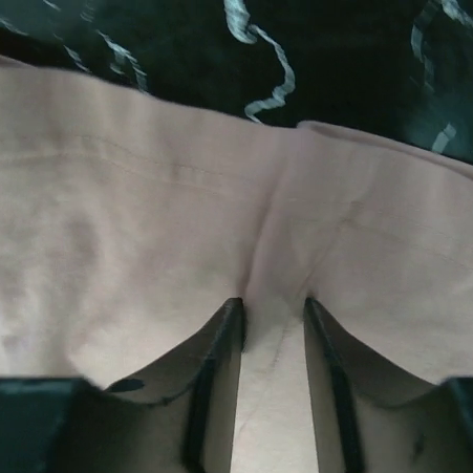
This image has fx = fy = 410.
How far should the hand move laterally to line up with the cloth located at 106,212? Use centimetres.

Left by 5.9 cm

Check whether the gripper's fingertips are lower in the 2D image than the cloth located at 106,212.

Yes

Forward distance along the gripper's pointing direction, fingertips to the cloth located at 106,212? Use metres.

Roughly 0.025 m

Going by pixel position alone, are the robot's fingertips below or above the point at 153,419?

Above

